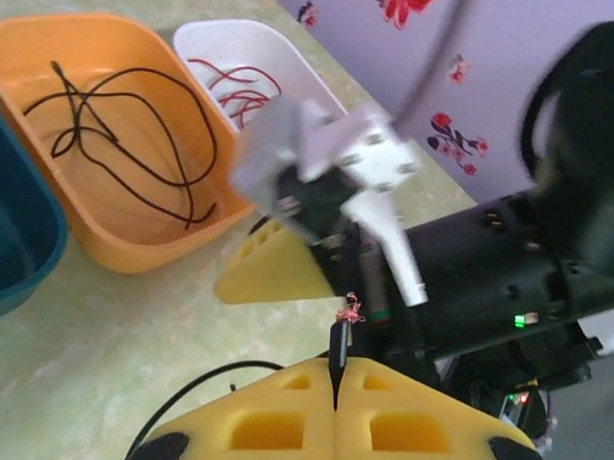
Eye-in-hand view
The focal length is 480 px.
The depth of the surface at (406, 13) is 0.71 m.
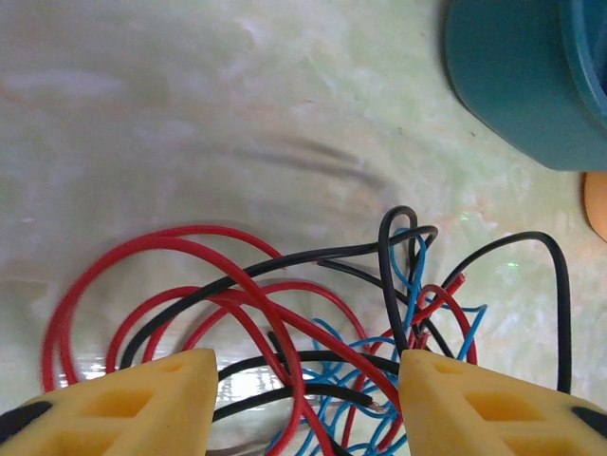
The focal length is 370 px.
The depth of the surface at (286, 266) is 0.14 m.
